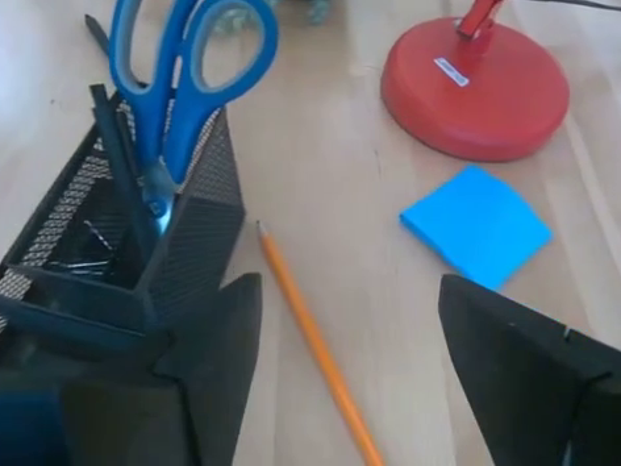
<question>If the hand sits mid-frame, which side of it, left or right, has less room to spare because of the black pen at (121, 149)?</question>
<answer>Left</answer>
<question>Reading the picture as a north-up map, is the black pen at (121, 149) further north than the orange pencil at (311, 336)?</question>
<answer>Yes</answer>
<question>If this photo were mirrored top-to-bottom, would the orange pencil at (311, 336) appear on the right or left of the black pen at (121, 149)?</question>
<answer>Right</answer>
